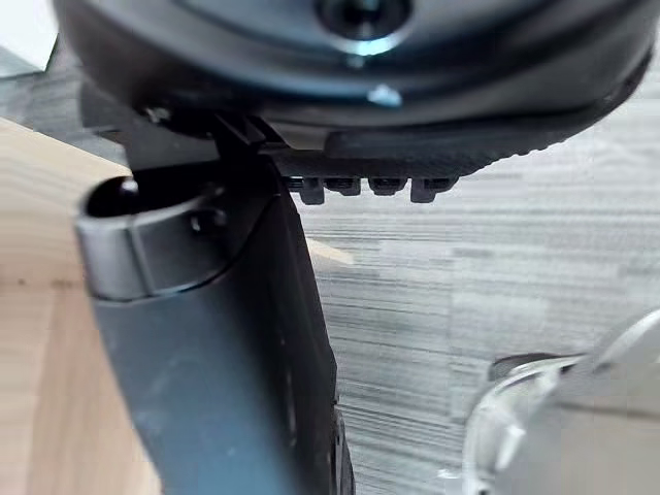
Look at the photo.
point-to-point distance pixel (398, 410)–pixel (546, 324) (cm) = 30
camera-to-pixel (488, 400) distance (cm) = 52
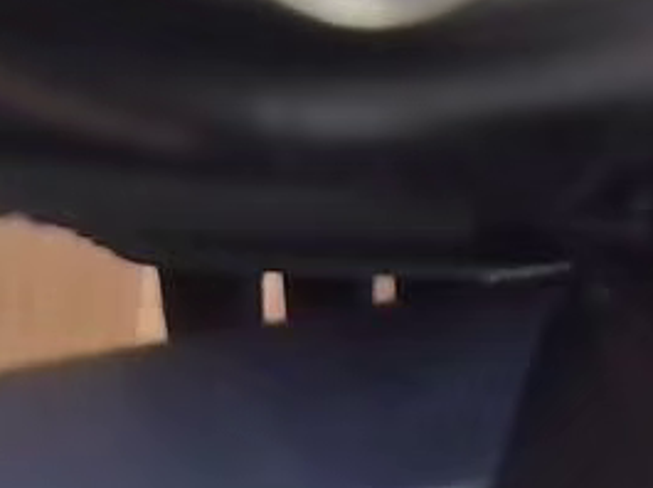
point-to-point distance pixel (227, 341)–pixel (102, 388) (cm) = 2
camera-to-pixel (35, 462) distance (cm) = 9
